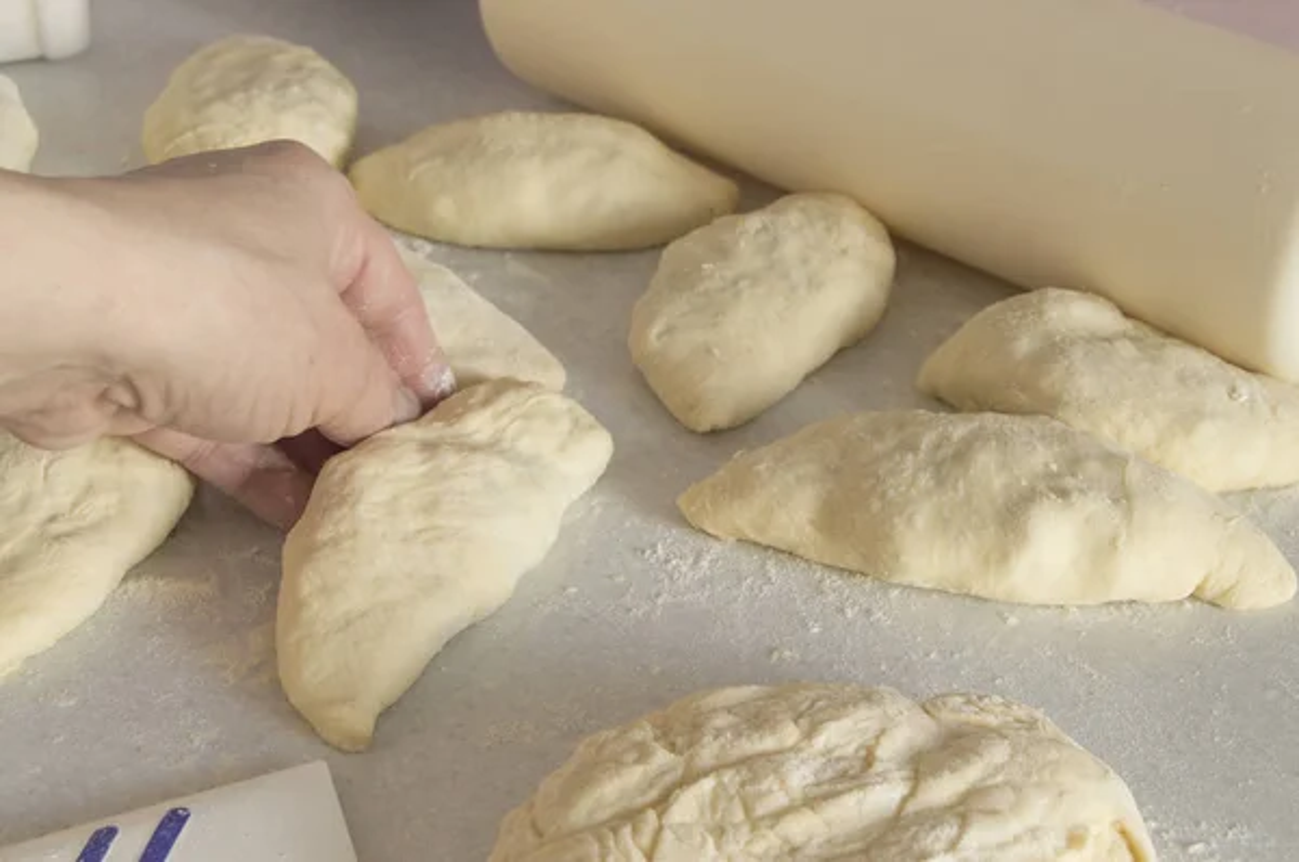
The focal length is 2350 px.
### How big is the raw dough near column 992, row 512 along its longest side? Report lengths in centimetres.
approximately 14.5 centimetres

